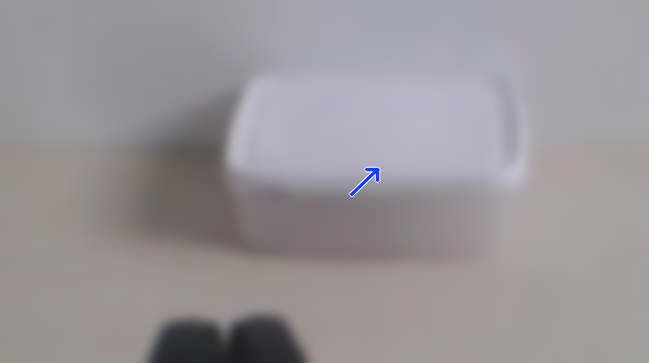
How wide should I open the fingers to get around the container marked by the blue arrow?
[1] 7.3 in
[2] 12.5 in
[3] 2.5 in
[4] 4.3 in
1
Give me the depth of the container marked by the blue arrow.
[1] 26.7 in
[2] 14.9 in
1
